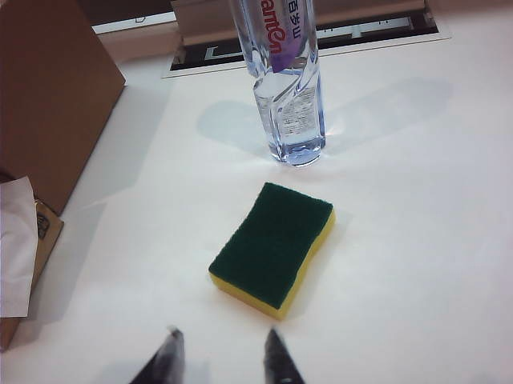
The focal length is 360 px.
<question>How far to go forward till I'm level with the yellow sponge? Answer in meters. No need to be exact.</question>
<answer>0.18</answer>
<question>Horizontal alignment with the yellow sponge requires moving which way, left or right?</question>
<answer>right</answer>
